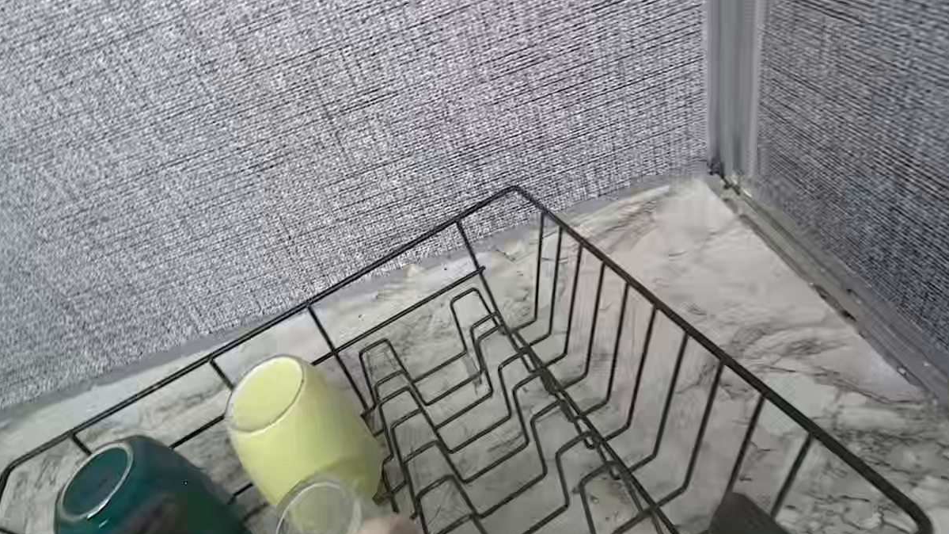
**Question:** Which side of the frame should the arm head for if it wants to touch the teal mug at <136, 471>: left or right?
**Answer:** left

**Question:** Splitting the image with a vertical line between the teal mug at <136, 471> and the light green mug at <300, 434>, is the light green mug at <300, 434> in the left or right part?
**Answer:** right

